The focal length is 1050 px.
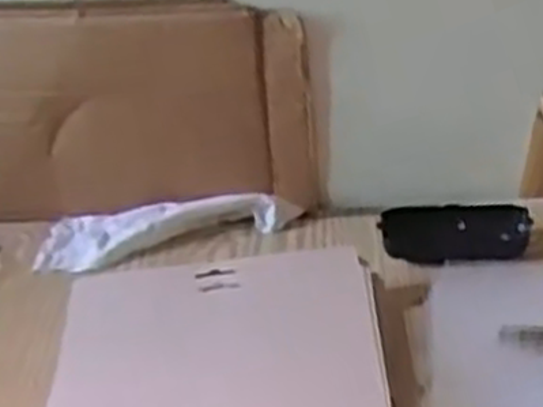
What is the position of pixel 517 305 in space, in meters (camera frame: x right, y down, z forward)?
(0.168, 0.070, 0.706)

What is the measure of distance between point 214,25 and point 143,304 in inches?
9.26

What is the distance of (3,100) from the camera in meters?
0.852

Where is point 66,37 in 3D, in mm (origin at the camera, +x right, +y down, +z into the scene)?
(-155, -126, 817)

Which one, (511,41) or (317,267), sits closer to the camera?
(317,267)

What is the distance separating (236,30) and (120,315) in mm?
250

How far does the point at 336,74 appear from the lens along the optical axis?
0.835 m

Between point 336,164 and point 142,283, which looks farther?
point 336,164

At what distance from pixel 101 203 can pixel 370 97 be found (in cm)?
24.1

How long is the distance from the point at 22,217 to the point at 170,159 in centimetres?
13.6

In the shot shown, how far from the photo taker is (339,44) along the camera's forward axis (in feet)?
2.707

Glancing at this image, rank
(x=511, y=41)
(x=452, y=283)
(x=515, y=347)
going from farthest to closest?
(x=511, y=41)
(x=452, y=283)
(x=515, y=347)

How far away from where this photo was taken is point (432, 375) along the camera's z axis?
65.2 centimetres

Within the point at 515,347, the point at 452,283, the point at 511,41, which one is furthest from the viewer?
the point at 511,41

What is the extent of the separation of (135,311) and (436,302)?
0.673ft

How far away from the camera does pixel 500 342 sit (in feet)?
2.200

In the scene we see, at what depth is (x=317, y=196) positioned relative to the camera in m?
0.873

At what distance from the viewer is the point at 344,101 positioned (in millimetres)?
844

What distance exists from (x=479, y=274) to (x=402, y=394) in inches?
5.78

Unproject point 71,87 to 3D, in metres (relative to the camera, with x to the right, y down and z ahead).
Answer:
(-0.156, -0.090, 0.842)

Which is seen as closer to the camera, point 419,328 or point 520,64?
point 419,328

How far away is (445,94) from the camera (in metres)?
0.842

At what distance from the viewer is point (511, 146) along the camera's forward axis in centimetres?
85.4
